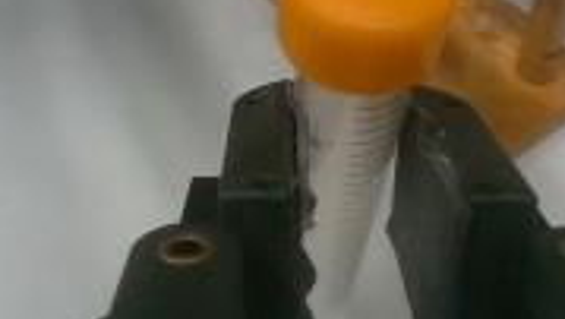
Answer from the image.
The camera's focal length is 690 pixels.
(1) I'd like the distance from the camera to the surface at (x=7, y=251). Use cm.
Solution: 23.7 cm
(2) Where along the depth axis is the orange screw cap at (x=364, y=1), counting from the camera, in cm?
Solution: 6.9 cm
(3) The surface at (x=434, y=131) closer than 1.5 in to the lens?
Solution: no
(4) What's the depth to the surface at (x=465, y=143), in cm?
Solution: 8.6 cm
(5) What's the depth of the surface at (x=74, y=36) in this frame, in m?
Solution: 0.287 m
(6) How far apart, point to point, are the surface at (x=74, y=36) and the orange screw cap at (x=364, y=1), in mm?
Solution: 241 mm
